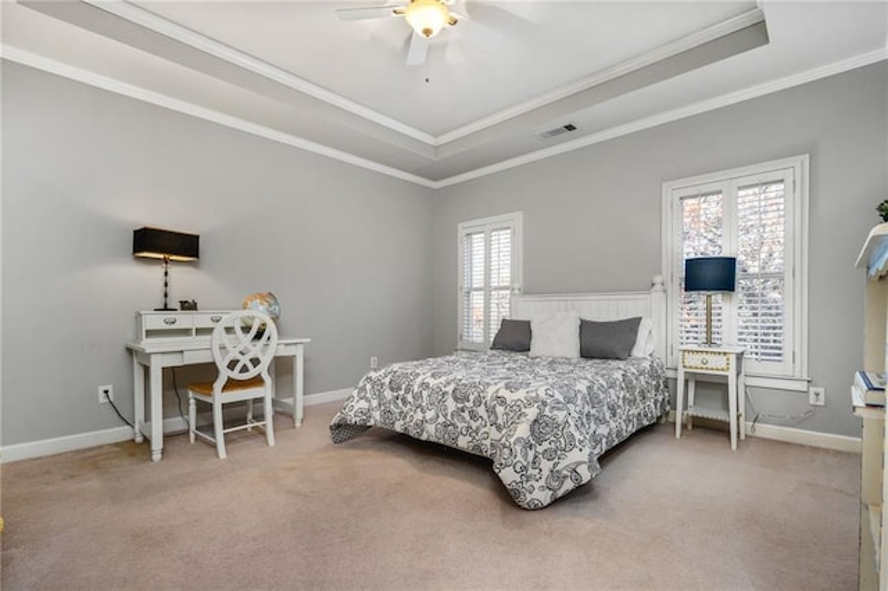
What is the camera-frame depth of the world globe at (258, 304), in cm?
387.3
